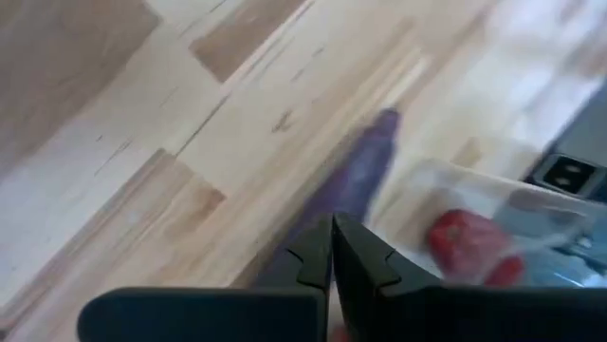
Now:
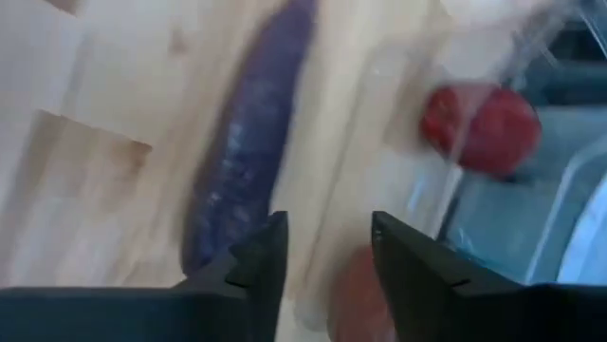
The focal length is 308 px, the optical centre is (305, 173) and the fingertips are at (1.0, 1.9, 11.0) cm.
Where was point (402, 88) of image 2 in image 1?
[423, 203]
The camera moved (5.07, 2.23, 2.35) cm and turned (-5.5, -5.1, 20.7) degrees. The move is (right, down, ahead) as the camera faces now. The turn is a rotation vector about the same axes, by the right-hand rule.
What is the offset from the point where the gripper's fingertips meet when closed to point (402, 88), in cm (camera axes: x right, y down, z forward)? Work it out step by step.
In image 1: (423, 203)
Lens distortion: small
Corrected for the turn = (423, 203) rotated by (5.5, 5.1, -20.7) degrees = (453, 124)
Disparity in x = 453 - 402 = 51 px
Pixels from centre = 453 - 305 = 148 px
Depth = (focal length × move right - pixels from centre × move ahead) / disparity = (308 × 5.07 - 148 × 2.35) / 51 = (1561.56 - 347.8) / 51 = 1213.76 / 51 = 23.8 cm
Right of the camera = (x - centre x) × depth / focal length = (402 - 305) × 23.8 / 308 = 7.5 cm
Down from the camera = (y - centre y) × depth / focal length = (88 - 173) × 23.8 / 308 = -6.6 cm
From the fingertips = (right, down, depth) - fingertips = (7.5, -6.6, 23.8) - (1.0, 1.9, 11.0) = (6.5, -8.5, 12.8) cm
Between the fingers? no
